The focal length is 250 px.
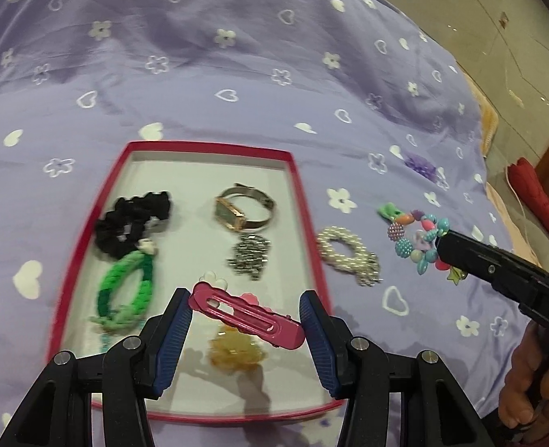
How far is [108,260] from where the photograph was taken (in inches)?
7.51

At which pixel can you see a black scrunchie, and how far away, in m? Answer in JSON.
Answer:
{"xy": [132, 222], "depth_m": 0.205}

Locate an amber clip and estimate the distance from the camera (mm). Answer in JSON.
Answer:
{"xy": [235, 350], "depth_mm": 154}

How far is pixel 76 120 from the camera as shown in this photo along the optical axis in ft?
0.875

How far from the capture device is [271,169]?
1.076 feet

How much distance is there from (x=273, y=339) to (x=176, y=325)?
0.044 m

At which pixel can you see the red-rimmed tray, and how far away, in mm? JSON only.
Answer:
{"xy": [306, 225], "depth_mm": 249}

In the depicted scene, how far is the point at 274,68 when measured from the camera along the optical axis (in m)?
0.445

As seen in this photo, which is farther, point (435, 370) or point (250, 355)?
point (250, 355)

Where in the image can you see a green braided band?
[127,287]

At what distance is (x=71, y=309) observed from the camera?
0.143 metres

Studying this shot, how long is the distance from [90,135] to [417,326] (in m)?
0.482

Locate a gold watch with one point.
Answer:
(242, 207)

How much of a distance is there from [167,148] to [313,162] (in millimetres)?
204

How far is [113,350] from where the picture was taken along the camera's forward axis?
0.207 ft

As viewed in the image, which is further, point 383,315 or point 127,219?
point 383,315

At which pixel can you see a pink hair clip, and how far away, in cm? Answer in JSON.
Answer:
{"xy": [247, 320], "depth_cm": 11.2}

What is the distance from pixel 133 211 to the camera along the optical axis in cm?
20.7

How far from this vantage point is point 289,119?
0.402 meters

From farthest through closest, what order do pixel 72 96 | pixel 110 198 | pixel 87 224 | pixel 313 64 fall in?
pixel 313 64 > pixel 72 96 > pixel 110 198 > pixel 87 224

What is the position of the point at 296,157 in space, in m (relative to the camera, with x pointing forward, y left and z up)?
(0.354, -0.033, 0.096)

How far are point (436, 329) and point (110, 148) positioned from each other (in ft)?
1.549

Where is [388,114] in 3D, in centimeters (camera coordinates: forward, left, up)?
(55.6, -30.1, 27.8)
